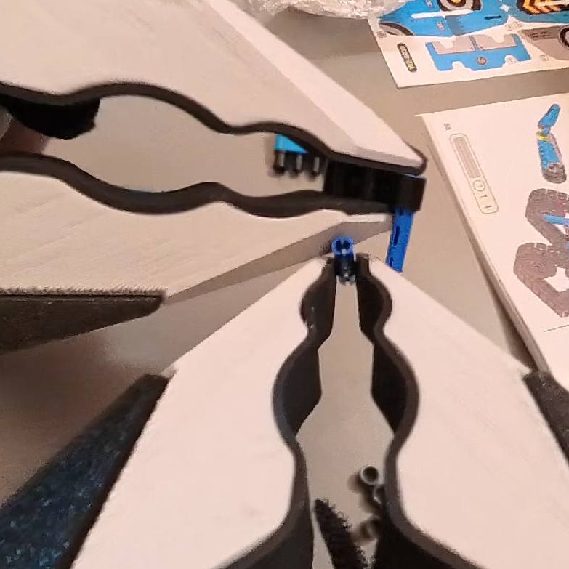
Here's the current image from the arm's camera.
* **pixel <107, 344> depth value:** 23.3 centimetres
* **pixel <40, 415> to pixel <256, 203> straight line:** 13.6 centimetres
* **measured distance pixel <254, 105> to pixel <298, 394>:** 6.0 centimetres
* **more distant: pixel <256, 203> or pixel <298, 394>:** Pixel <256, 203>
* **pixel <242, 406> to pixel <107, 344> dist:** 15.6 centimetres
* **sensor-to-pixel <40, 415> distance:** 22.0 centimetres
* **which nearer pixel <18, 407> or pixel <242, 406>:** Pixel <242, 406>
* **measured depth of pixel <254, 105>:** 12.3 centimetres
